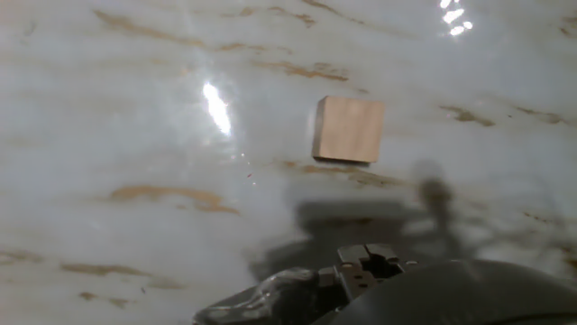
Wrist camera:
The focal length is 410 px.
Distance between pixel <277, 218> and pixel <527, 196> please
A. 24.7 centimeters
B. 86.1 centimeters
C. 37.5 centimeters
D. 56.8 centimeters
A. 24.7 centimeters
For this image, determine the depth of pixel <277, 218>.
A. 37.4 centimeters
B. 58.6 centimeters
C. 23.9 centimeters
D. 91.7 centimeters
A. 37.4 centimeters
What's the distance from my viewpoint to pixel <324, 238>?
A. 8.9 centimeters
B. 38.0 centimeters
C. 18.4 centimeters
B. 38.0 centimeters
